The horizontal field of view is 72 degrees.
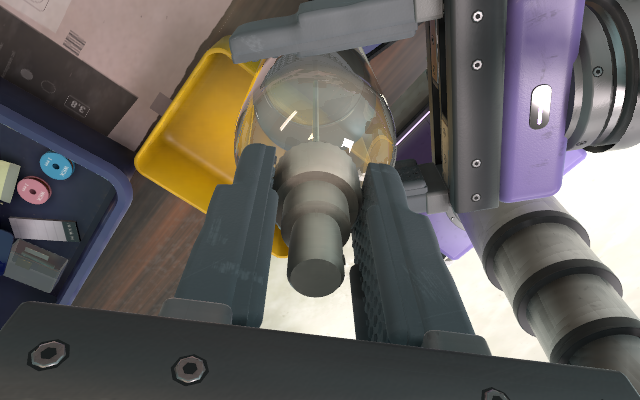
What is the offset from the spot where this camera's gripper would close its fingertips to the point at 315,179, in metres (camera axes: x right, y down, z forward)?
(0.000, -0.003, -0.016)

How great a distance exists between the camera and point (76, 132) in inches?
13.89

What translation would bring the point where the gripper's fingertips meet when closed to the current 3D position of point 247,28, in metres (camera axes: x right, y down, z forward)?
(-0.028, -0.066, 0.026)

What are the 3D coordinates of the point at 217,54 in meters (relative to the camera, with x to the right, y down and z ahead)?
(-0.080, -0.114, 0.345)

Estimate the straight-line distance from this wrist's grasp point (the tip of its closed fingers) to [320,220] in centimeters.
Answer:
3.1

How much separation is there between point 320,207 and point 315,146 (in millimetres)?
29

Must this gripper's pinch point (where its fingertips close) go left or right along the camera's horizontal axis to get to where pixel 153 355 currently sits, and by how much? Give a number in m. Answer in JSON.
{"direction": "left", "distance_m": 0.021}

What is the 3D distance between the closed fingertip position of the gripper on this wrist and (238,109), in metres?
0.240

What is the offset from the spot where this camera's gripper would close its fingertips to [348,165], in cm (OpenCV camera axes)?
(1.1, -0.8, -0.7)

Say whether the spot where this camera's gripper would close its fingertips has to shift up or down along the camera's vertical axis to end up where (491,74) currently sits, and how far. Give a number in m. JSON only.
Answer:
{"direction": "up", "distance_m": 0.045}

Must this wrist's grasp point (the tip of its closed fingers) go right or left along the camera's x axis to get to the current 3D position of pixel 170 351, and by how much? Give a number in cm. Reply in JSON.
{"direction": "left", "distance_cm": 1.9}

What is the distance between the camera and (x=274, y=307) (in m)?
1.548

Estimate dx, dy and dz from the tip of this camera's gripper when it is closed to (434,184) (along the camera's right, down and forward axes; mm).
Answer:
(58, -4, 63)

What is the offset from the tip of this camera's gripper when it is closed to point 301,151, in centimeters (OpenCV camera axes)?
(-0.5, -1.2, -0.8)

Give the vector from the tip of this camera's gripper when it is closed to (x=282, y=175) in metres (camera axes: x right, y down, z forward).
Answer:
(-0.010, -0.004, -0.015)

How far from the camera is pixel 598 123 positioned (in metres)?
0.176

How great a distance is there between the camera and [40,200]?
0.408 m

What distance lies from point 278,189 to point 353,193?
0.93 inches

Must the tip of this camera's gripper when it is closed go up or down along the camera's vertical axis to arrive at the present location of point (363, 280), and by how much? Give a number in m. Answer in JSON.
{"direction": "down", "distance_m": 0.027}

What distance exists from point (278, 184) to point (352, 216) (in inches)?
1.04
